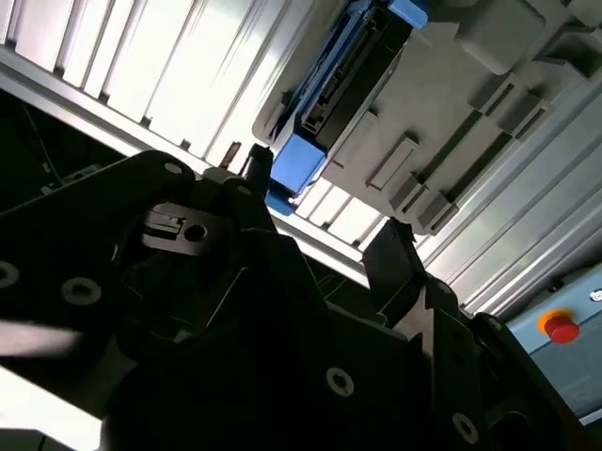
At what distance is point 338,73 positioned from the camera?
6.79 inches

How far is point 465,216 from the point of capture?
0.380 m

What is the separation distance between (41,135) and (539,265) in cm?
135.2

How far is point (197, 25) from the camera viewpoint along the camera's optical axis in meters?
0.297

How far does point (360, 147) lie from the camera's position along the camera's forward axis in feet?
1.097

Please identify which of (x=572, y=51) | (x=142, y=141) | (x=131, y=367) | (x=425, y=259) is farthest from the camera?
(x=425, y=259)

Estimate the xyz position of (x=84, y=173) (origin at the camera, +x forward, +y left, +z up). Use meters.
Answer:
(1.212, 0.707, 0.165)

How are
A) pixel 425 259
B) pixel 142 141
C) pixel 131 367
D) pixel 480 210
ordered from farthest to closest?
pixel 425 259 > pixel 480 210 > pixel 142 141 > pixel 131 367

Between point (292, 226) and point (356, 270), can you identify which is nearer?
point (292, 226)

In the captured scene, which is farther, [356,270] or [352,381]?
[356,270]

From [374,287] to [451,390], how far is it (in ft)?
0.207

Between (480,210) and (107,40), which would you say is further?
(480,210)

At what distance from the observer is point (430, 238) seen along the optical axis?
39.4 centimetres

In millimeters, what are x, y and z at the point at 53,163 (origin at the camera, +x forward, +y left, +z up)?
(1204, 805, 195)

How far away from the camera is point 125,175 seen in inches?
3.60

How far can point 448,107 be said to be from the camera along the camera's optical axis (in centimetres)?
31.9

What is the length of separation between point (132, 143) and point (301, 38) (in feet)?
0.592

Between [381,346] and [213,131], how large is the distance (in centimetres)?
29.7

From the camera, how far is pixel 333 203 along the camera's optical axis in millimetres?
375

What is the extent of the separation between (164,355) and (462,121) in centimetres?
33.0

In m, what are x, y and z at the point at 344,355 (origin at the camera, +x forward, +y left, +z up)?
(0.069, -0.008, -0.025)

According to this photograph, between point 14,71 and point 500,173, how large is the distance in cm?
44.8

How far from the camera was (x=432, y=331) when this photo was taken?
8.8 centimetres
